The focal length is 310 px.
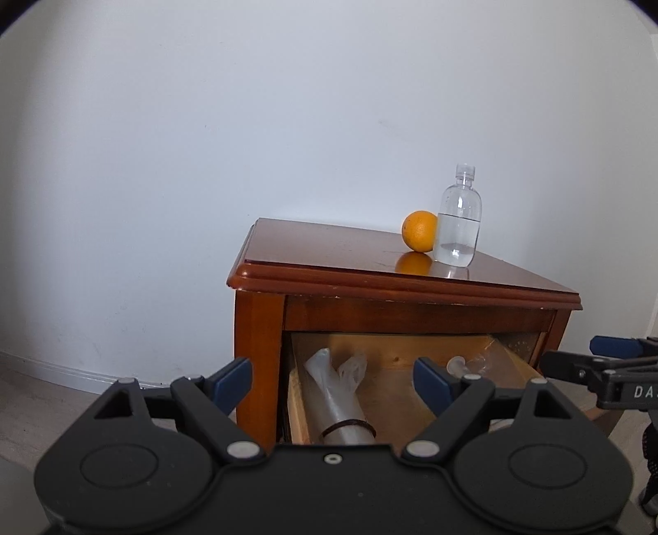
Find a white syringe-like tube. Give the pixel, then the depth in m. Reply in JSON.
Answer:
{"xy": [461, 364], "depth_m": 0.458}

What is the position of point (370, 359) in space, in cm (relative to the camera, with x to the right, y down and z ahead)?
(5.3, 11.4, 45.3)

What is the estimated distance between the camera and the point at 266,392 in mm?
304

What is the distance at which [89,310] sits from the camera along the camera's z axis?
59.0cm

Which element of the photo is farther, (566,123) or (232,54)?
(566,123)

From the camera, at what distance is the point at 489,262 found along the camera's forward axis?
48.6 centimetres

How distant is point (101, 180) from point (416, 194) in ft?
2.454

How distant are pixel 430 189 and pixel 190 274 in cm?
59.6

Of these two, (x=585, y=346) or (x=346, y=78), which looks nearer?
(x=346, y=78)

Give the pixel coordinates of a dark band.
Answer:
(351, 422)

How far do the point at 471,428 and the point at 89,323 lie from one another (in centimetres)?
85.7

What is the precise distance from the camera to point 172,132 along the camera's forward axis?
20.99 inches

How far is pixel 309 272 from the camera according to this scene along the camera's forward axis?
0.859ft

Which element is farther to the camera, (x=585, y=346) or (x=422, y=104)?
(x=585, y=346)

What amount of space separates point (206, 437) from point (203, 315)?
66.3cm

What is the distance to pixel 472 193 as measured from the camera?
36.5 centimetres

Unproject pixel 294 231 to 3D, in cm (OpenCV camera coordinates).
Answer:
(-6.5, -8.5, 48.6)

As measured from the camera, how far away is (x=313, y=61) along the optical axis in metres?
0.549

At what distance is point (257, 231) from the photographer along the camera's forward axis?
42.7cm
